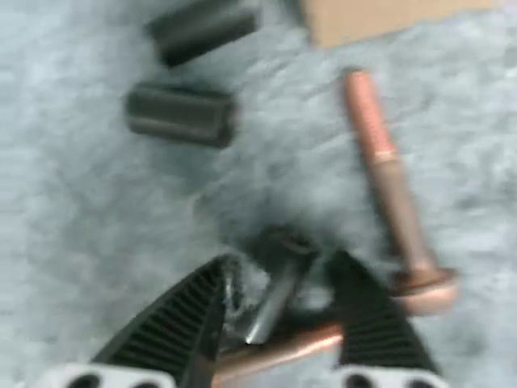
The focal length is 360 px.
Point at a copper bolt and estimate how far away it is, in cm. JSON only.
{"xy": [426, 288], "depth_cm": 10.9}
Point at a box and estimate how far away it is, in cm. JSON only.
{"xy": [374, 22], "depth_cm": 10.4}
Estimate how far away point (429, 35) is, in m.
0.108
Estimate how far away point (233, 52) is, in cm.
12.0
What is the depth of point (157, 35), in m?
0.115
